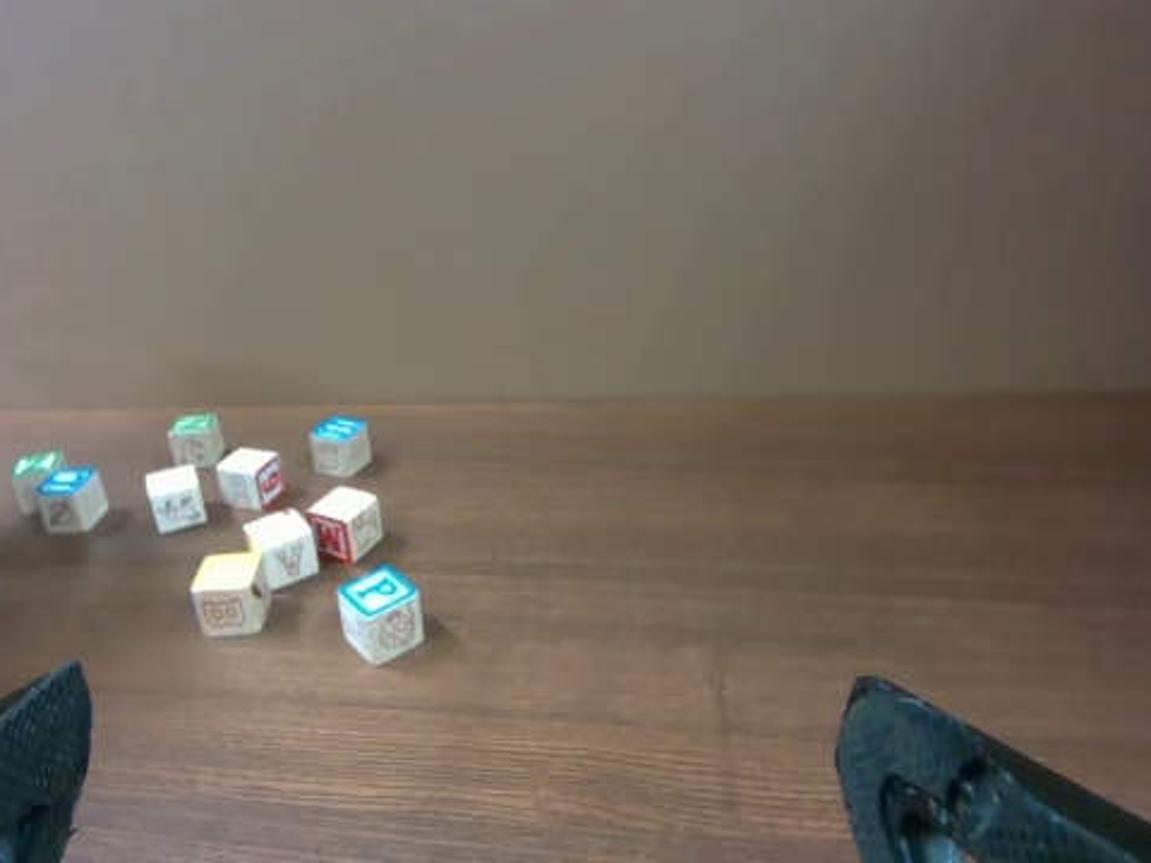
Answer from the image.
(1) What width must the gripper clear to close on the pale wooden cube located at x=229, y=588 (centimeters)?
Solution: Around 3.7 cm.
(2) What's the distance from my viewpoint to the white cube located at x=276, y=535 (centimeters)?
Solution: Around 42.4 cm.
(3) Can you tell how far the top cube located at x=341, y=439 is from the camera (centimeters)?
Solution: Around 52.8 cm.
